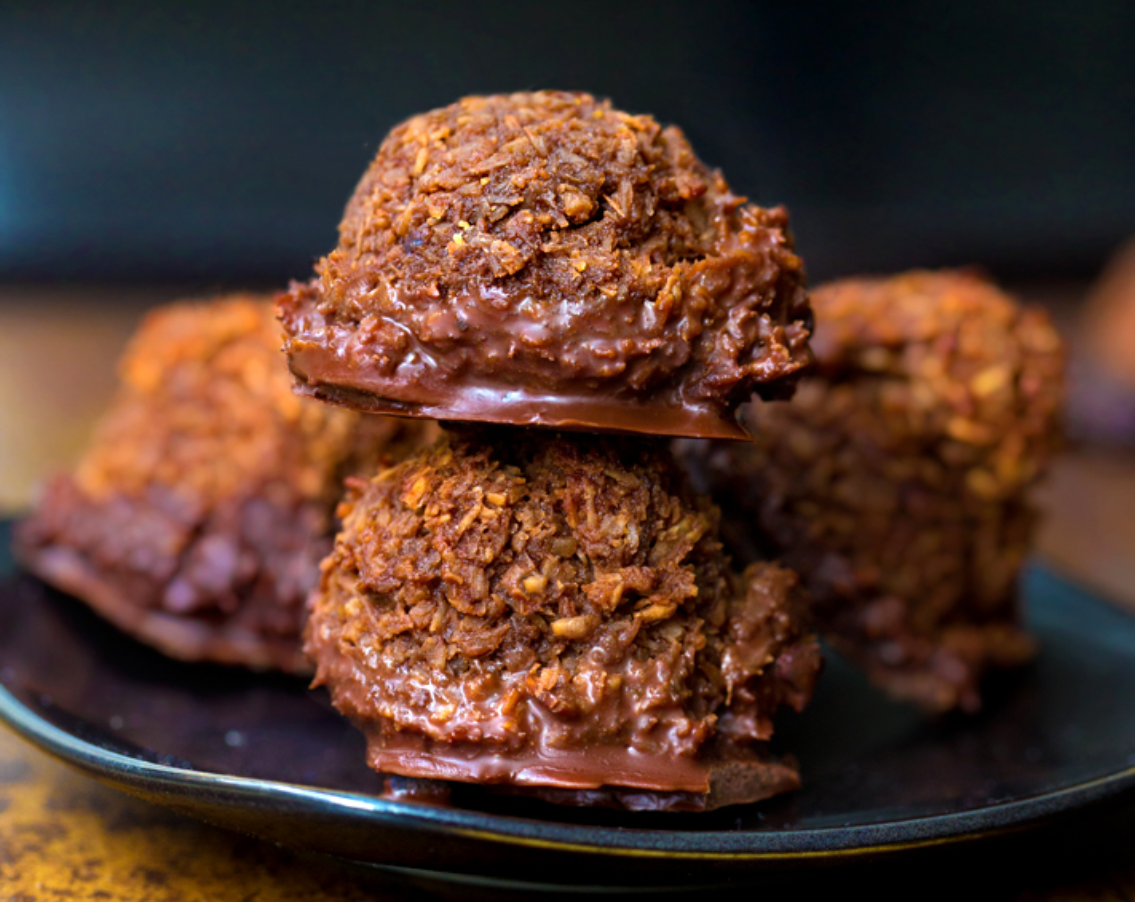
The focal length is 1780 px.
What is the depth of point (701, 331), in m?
0.169
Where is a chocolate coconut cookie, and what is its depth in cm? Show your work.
Position in the image: (553, 280)
Endpoints: (294, 284), (802, 289)
Size in the image = √((802 - 294)² + (289 - 284)²) = 508 px
Physical size ≈ 4.8 cm
Depth = focal length · physical size / size in the image = 1780 · 4.8 / 508 = 16.8 cm
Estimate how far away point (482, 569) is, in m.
0.174
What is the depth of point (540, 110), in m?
0.178
